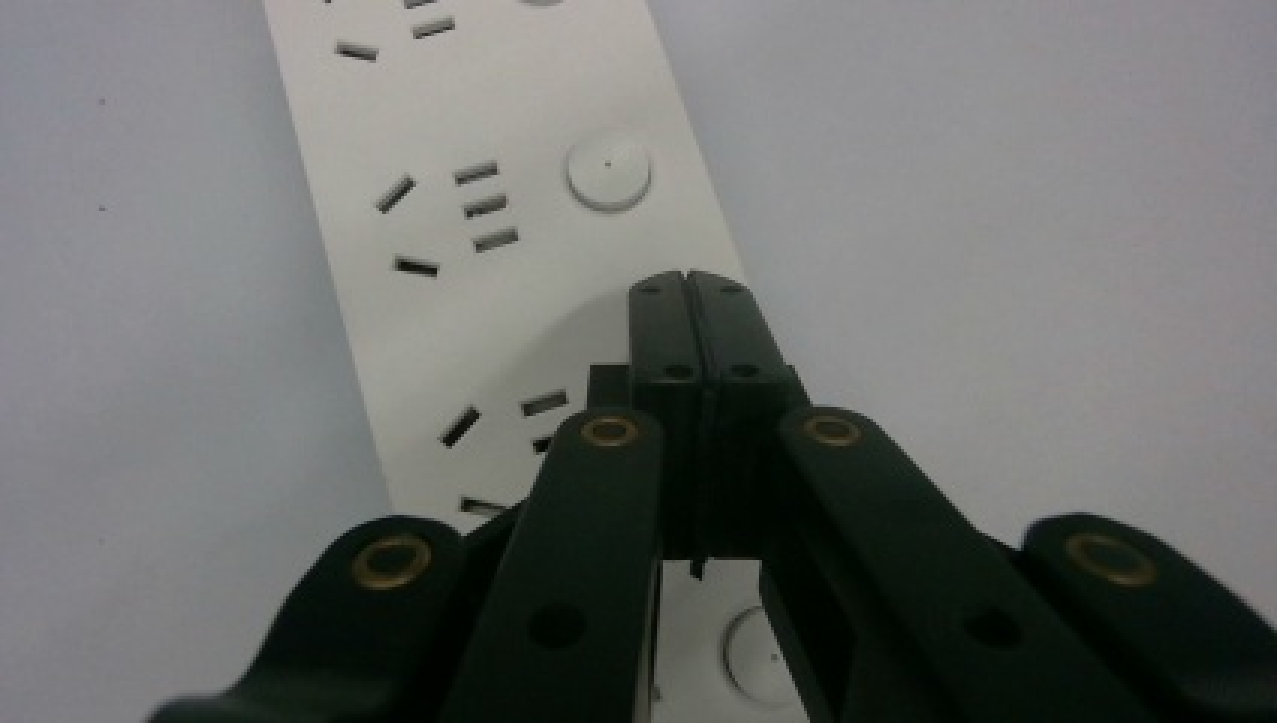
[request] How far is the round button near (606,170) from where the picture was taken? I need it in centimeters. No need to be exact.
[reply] About 12 cm.
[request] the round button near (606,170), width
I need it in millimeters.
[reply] It measures about 14 mm.
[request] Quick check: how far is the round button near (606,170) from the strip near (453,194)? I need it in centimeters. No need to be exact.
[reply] My estimate is 3 cm.
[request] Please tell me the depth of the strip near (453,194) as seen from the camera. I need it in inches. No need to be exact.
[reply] That's 5 in.
